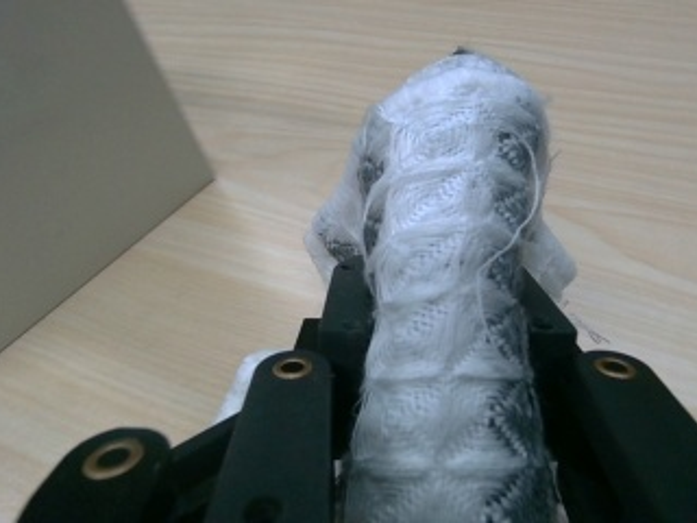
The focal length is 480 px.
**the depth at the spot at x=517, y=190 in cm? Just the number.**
7.6

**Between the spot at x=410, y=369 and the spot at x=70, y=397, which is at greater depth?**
spot at x=70, y=397

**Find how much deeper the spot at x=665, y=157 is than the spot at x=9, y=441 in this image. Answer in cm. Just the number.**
3.2

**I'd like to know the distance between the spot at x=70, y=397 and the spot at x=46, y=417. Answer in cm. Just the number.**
0.9

